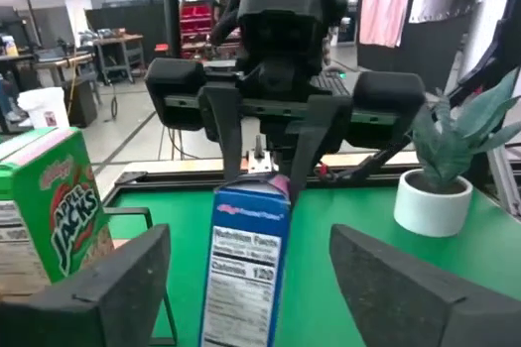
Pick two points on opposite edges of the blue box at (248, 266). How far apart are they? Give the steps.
Actual size ≈ 3.8 cm
Edges: (208, 262), (282, 270)
Apparent size = √((282 − 208)² + (270 − 262)²) = 74 px
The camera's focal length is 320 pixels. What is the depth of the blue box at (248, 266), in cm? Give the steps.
Distance = focal length × actual size / apparent size = 320 × 3.8 / 74 = 16.4 cm
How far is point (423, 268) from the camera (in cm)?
7.3
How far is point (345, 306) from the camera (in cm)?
39.1
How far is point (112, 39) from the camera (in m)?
5.037
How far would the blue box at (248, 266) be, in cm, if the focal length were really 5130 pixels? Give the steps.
Distance = focal length × actual size / apparent size = 5130 × 3.8 / 74 = 263.4 cm
